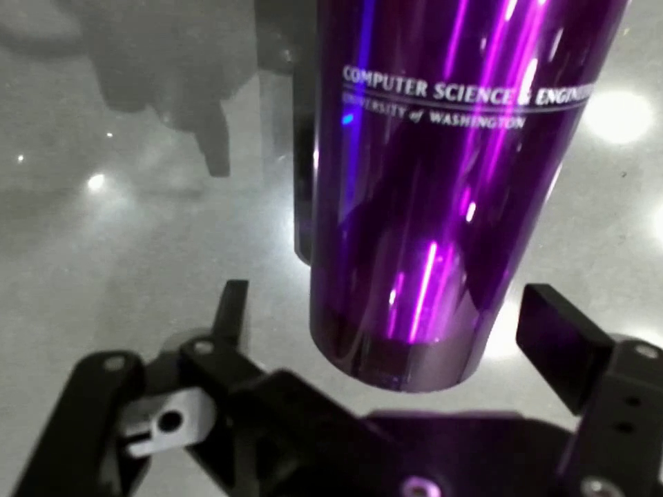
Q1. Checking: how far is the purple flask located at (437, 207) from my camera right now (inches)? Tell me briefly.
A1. 4.6 in.

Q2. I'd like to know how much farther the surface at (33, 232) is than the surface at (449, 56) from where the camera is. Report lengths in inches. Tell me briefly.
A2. 4.3 in.

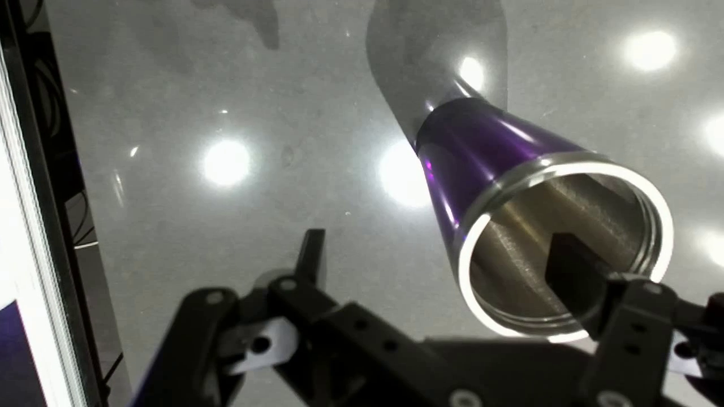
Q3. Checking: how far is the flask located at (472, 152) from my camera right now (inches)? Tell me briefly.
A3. 7.6 in.

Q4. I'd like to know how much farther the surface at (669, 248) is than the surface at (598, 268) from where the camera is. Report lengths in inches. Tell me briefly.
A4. 1.4 in.

